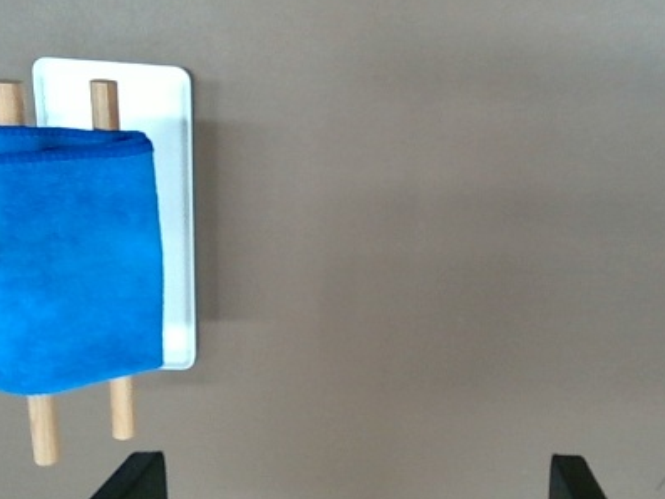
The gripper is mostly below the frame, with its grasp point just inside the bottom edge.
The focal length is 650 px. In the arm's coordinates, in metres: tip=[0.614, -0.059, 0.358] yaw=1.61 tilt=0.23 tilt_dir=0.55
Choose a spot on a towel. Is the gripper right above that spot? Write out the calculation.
Towel: at (44, 260)
Spot straight below the gripper: (332, 198)
Offset right in the picture ≈ -0.160 m
Offset up in the picture ≈ 0.003 m
Picture right, in the arm's axes = (cos(yaw), sin(yaw)) = (cos(1.61), sin(1.61)) = (-0.039, 0.999)
Picture up, in the arm's axes = (-sin(yaw), cos(yaw)) = (-0.999, -0.039)
Move = offset right · picture right + offset up · picture up = -0.160 · (-0.039, 0.999) + 0.003 · (-0.999, -0.039) = (0.003, -0.160) m
Target = tip + move = (0.614, -0.059) + (0.003, -0.160) = (0.617, -0.219) m
Length of the move = √(0.003² + (-0.160)²) = 0.160 m
Lined up (within 0.02 m)? 0.160 ≥ 0.02, so no
